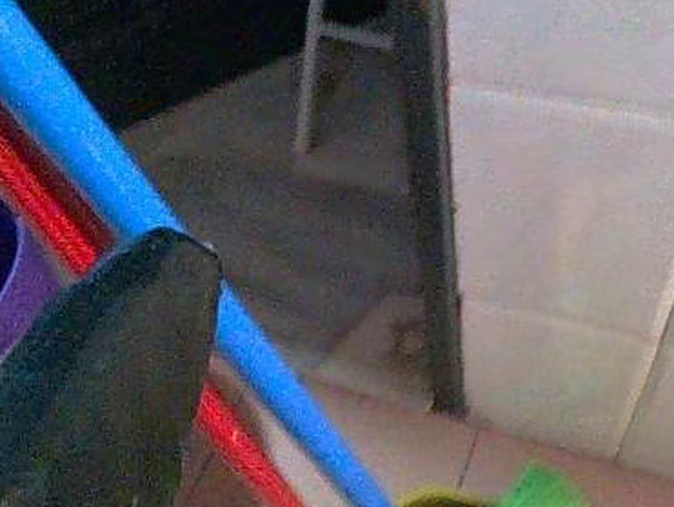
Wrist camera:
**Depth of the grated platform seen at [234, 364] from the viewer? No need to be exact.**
I can't answer that: there isn't a grated platform in the photo.

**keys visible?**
nope

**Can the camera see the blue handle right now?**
yep

